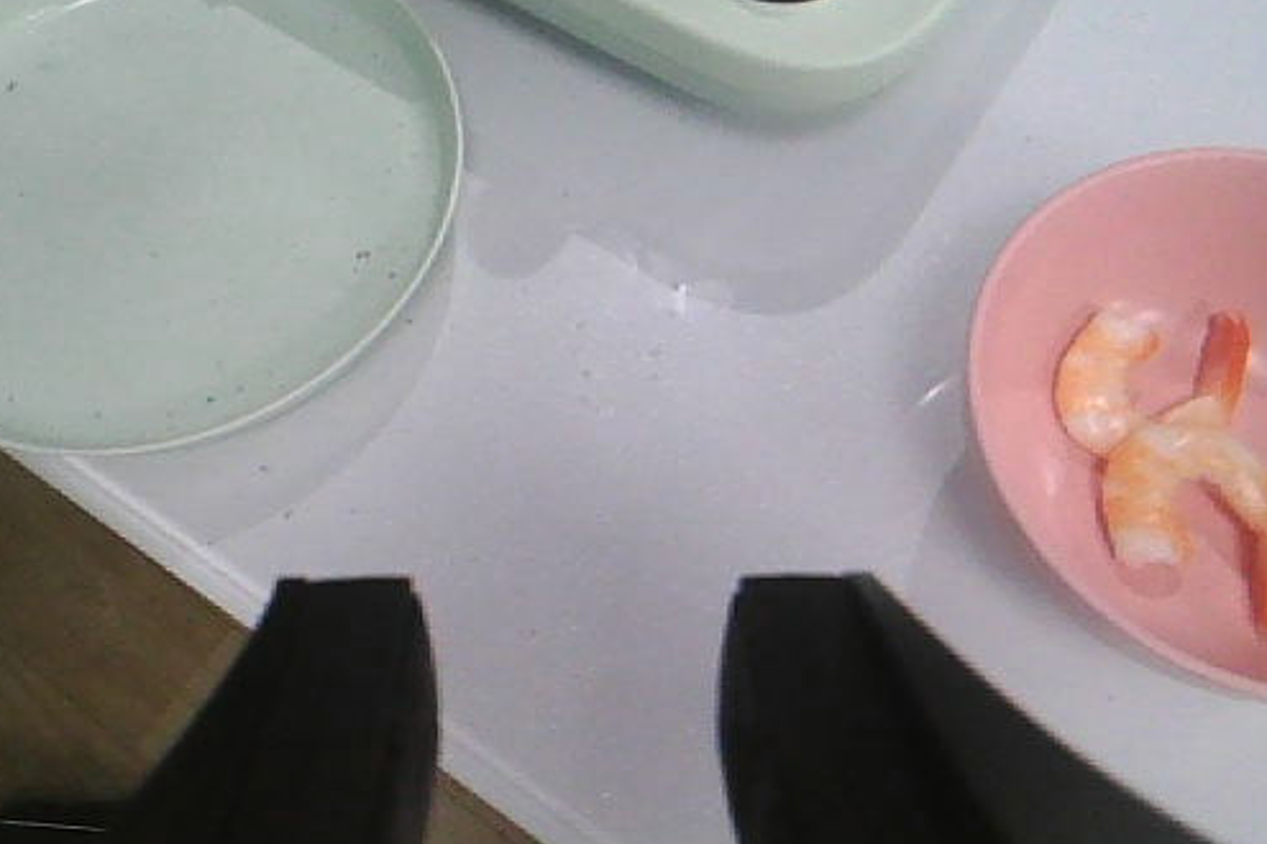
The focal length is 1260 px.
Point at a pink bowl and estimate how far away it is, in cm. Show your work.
Location: (1173, 234)
Opposite edges: (1172, 152), (1172, 658)
Apparent span = 658 − 152 = 506 px
True span ≈ 12.5 cm
Depth = focal length × true span ÷ apparent span = 1260 × 12.5 ÷ 506 = 31.1 cm
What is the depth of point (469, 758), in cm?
31.7
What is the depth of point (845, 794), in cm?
8.4
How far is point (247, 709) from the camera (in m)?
0.09
